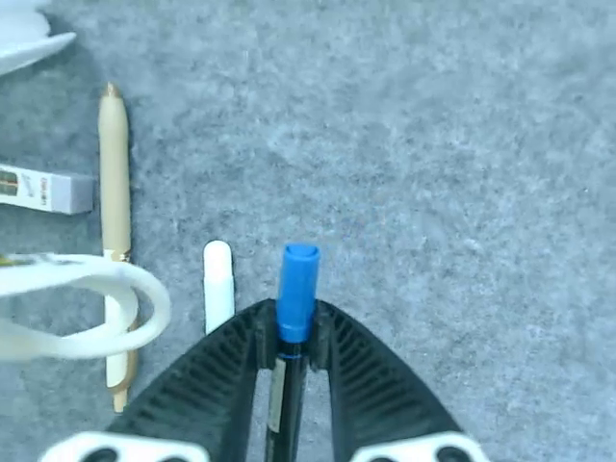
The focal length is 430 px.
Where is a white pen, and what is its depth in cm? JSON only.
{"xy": [218, 279], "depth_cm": 18.0}
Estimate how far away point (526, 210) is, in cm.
16.8
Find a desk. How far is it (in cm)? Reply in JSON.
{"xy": [462, 144], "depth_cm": 16.7}
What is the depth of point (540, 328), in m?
0.17
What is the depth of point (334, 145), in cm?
17.4
